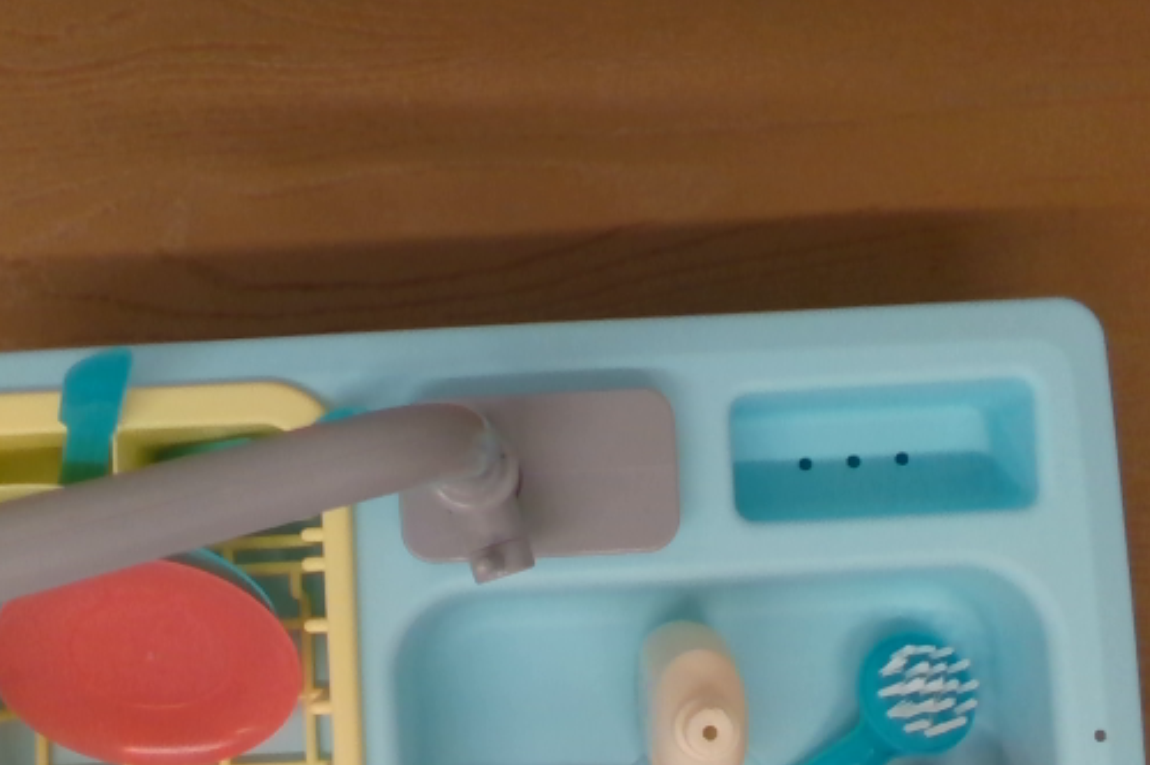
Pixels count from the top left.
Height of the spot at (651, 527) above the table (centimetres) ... 11.3
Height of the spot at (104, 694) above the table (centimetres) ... 6.7
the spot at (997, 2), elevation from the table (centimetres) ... 0.0
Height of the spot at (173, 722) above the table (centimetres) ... 6.1
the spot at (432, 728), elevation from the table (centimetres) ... 4.5
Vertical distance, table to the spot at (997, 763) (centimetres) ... 4.9
